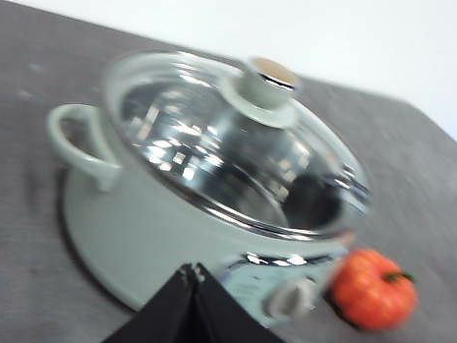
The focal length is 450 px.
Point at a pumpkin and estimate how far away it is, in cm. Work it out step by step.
Position in the image: (372, 290)
Opposite edges: (353, 326), (392, 260)
Size in pixels = √((392 − 353)² + (326 − 260)²) = 77 px
Real size ≈ 8.1 cm
Distance = focal length × real size / size in pixels = 450 × 8.1 / 77 = 47.3 cm
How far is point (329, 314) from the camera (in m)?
0.449
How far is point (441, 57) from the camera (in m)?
1.124
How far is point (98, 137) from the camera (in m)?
0.317
